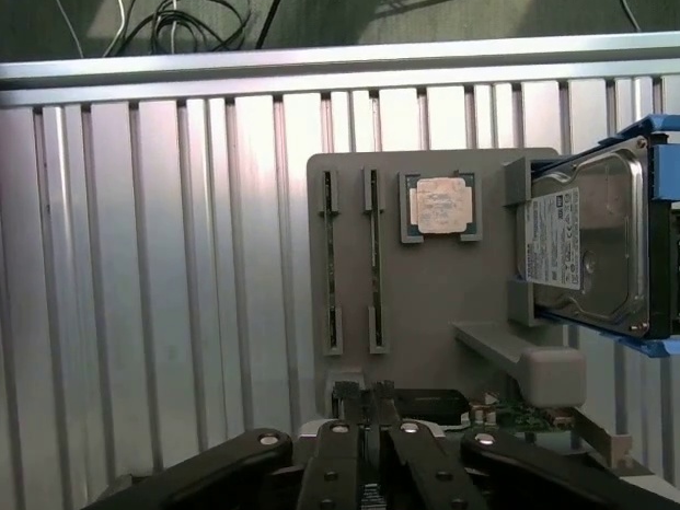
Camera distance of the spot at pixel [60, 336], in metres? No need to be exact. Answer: About 0.36 metres from the camera.
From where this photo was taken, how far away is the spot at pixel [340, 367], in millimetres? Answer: I'd say 349 millimetres.
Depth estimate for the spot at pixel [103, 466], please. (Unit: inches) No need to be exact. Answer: 14 inches or so.
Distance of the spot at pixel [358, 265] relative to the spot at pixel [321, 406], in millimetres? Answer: 120 millimetres or so.
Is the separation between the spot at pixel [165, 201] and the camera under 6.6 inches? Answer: nope
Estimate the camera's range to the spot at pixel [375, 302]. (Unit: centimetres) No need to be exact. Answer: The depth is 34 centimetres.
